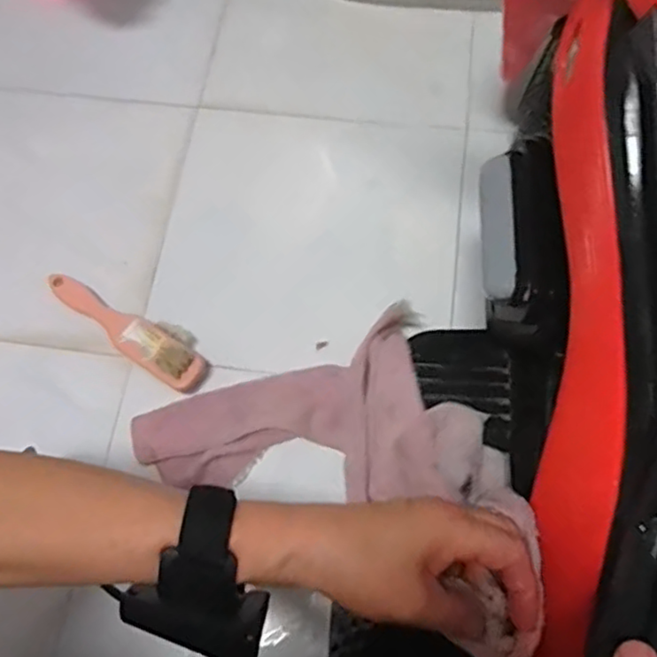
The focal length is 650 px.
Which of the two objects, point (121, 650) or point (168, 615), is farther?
point (121, 650)

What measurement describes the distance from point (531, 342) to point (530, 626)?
0.243 m

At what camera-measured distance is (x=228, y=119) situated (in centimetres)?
72.4

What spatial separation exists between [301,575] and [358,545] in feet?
0.100

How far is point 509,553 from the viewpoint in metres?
0.325

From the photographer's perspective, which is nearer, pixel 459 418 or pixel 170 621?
pixel 170 621

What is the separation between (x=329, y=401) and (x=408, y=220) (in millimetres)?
249

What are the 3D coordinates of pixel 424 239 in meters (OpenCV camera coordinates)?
(0.107, -0.099, 0.727)

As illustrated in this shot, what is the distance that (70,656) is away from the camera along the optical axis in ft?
1.738

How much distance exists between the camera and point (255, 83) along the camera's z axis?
730 millimetres

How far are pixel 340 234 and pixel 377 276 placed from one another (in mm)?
65

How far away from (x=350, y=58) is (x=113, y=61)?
11.55 inches

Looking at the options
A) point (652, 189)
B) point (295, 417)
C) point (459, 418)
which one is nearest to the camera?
point (652, 189)

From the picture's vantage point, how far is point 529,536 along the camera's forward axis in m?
0.350

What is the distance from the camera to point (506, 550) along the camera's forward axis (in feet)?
1.067

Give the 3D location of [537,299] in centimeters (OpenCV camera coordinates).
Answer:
(13.6, -1.9, 42.6)

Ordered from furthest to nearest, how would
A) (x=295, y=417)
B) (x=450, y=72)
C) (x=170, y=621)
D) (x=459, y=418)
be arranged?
(x=450, y=72), (x=295, y=417), (x=459, y=418), (x=170, y=621)

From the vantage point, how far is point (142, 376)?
601mm

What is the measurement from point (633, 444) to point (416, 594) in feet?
0.403

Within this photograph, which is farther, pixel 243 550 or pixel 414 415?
pixel 414 415

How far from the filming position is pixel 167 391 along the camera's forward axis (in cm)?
60.0

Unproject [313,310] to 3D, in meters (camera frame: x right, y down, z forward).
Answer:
(-0.017, -0.021, 0.748)

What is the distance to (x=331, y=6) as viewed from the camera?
0.756m
